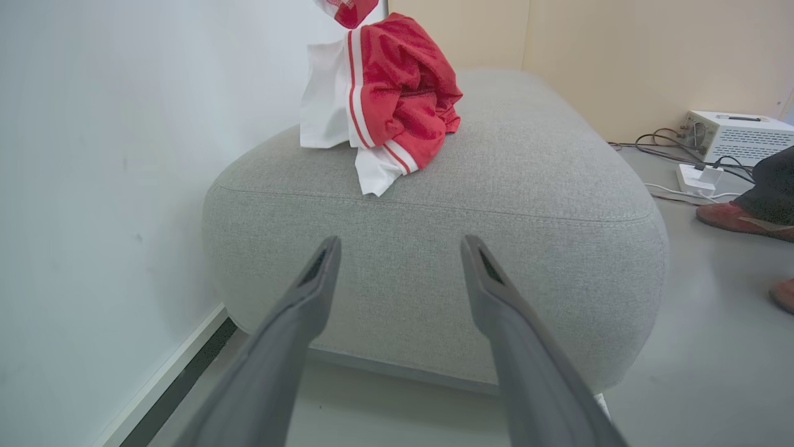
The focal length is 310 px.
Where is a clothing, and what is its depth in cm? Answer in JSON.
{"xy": [397, 94], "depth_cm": 32.6}
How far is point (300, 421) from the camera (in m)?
0.415
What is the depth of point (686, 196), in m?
0.889
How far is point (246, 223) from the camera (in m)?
0.352
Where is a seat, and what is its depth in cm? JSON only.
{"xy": [495, 185], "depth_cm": 30.7}
